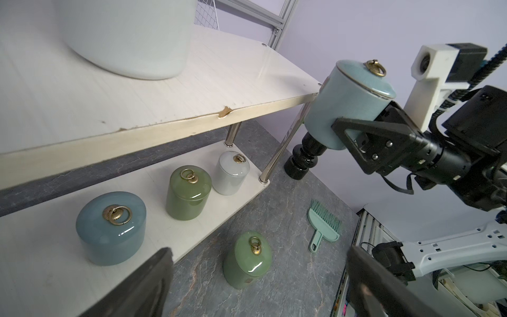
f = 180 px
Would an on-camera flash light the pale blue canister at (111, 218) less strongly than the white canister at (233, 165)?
no
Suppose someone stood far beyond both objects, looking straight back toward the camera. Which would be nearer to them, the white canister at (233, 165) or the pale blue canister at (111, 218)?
the white canister
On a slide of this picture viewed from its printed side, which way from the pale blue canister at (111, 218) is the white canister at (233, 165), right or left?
right
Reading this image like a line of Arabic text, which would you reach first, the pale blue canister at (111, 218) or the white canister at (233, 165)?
the white canister
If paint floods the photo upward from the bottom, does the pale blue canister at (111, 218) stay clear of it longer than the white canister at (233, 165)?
no
